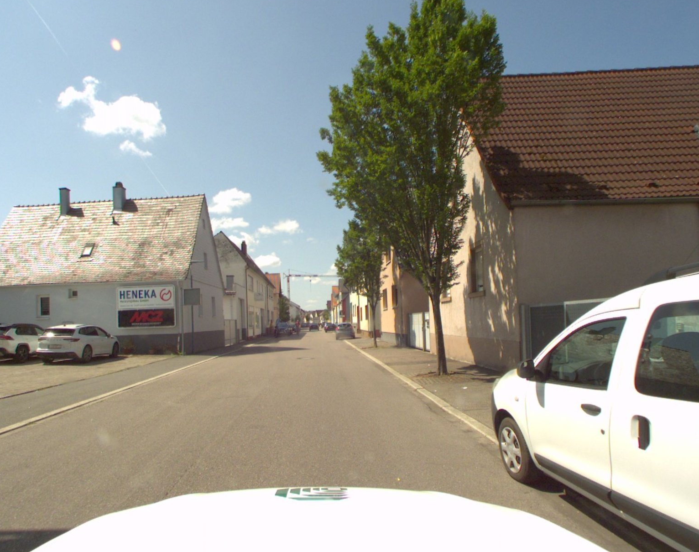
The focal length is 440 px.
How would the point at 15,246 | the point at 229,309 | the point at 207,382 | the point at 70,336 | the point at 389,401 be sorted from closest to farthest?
the point at 389,401
the point at 207,382
the point at 70,336
the point at 15,246
the point at 229,309

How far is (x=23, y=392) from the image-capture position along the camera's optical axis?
989 cm

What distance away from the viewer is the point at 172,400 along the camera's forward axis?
8.57 meters

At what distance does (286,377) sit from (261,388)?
1.90 meters

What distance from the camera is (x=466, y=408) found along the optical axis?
7.42 metres

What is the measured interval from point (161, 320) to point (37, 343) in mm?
6029

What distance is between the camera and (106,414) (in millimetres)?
7321

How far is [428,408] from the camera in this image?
7.65 m

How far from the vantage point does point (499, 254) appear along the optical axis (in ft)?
40.1

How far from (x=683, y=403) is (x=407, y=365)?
12.3m

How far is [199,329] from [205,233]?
20.1ft

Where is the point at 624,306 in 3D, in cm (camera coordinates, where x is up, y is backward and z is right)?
(-21, -305, 176)

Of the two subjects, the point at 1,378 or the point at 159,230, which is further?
the point at 159,230

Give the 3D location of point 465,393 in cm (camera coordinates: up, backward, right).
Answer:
(-230, -885, 225)

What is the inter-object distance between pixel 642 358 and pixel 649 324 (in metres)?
0.21

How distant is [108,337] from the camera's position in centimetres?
1941

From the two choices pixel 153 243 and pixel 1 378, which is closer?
pixel 1 378

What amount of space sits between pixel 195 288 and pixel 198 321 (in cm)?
181

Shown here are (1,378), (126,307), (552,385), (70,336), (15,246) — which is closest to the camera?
(552,385)

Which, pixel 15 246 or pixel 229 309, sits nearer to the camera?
pixel 15 246

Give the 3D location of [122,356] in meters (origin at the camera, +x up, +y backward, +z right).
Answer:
(-3.95, -20.78, -11.35)

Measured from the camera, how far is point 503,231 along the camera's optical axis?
471 inches

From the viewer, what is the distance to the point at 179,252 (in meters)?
23.6
